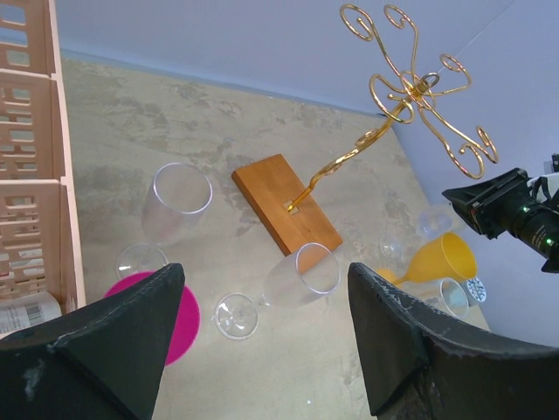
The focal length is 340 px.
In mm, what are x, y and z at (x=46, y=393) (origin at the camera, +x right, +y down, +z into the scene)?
(-43, 33, 61)

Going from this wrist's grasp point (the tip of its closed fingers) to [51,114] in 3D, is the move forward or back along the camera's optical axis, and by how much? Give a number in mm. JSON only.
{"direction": "forward", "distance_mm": 92}

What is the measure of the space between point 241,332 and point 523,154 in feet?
2.395

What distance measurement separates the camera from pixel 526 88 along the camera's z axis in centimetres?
75.4

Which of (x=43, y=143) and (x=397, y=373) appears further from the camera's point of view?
(x=43, y=143)

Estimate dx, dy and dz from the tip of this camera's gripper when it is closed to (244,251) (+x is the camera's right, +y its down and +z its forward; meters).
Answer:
(-0.056, 0.038, 0.405)

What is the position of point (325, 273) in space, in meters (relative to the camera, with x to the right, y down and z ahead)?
(0.044, 0.064, 0.363)

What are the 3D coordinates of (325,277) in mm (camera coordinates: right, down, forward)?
(44, 68, 360)

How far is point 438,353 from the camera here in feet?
0.213

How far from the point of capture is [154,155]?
55.4 cm

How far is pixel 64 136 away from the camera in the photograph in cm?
20.5

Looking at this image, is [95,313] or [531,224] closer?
[95,313]

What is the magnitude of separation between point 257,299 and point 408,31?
681mm

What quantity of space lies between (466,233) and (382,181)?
260 mm

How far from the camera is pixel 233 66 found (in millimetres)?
722

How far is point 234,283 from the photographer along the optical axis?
51.8cm

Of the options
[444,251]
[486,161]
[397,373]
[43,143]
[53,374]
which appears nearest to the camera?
[53,374]

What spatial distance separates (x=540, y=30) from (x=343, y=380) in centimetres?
82.9

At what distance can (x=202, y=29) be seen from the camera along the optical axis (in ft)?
2.047

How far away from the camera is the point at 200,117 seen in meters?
0.642

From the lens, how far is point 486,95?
0.822 meters

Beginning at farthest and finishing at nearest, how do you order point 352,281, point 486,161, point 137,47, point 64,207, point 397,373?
1. point 486,161
2. point 137,47
3. point 64,207
4. point 352,281
5. point 397,373

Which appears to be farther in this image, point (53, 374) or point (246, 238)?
point (246, 238)

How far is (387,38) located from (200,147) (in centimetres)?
50.4

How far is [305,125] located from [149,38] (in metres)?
0.363

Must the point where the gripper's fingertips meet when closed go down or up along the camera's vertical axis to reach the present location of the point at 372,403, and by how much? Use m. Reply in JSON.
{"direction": "down", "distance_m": 0.037}

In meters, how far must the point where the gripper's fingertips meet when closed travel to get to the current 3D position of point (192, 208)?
0.205
